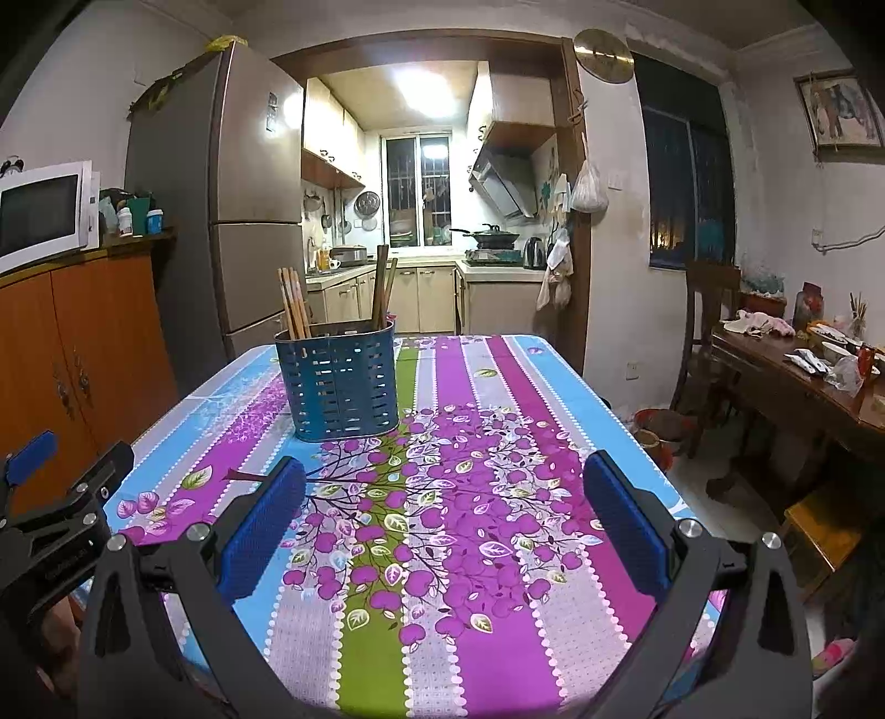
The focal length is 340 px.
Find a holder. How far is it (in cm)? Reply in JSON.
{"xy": [341, 382], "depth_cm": 40.3}
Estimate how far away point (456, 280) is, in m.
2.77
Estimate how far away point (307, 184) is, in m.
2.60
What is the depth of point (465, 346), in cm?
78.3
